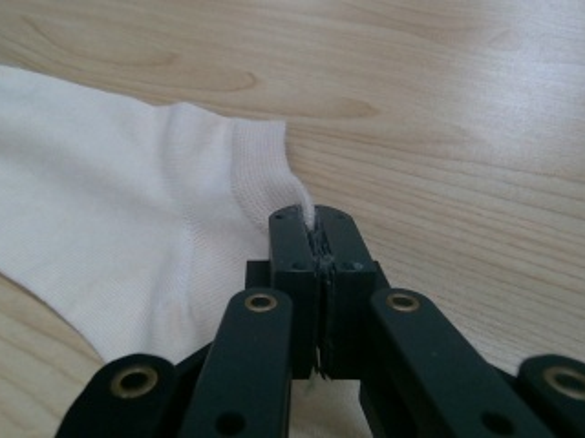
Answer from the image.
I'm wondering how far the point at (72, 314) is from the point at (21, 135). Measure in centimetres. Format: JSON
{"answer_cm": 7.5}
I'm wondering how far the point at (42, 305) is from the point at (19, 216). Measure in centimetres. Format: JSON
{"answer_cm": 3.1}
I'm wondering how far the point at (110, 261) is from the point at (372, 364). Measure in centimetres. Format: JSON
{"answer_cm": 7.2}
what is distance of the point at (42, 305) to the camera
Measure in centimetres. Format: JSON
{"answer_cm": 11.3}
